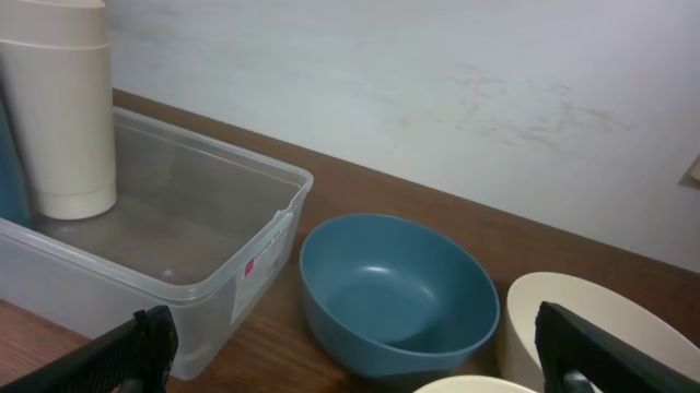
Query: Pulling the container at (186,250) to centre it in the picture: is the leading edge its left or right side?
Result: Right
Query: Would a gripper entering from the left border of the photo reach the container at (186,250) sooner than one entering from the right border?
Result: Yes
